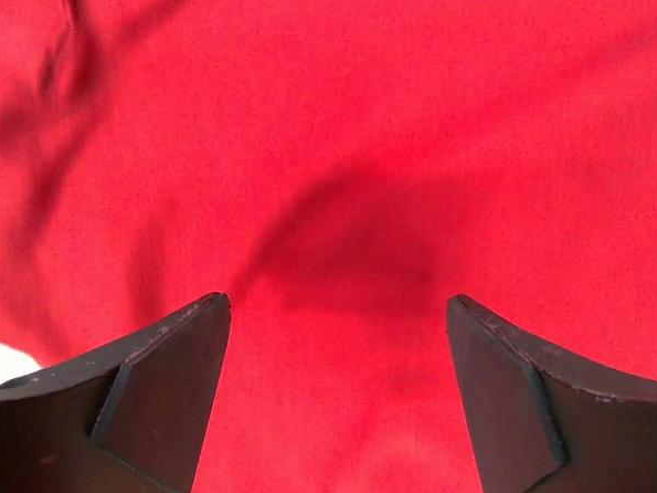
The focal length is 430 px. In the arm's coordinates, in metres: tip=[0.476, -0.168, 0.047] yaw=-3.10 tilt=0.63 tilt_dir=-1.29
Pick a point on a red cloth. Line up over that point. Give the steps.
Red cloth: pixel (342, 155)
Where the gripper would land: (346, 284)
Offset right in the image ≈ 0.000 m
Offset up in the image ≈ 0.048 m
Image right, in the arm's axes = (cos(yaw), sin(yaw)) = (cos(-3.10), sin(-3.10)) = (-0.999, -0.042)
Image up, in the arm's axes = (-sin(yaw), cos(yaw)) = (0.042, -0.999)
Move = offset right × image right + offset up × image up = 0.000 × (-0.999, -0.042) + 0.048 × (0.042, -0.999) = (0.002, -0.048) m
New position = tip + move = (0.476, -0.168) + (0.002, -0.048) = (0.478, -0.216) m
Length of the move = √(0.002² + (-0.048)²) = 0.048 m
Lined up before moving (within 0.02 m)? 0.048 ≥ 0.02, so no
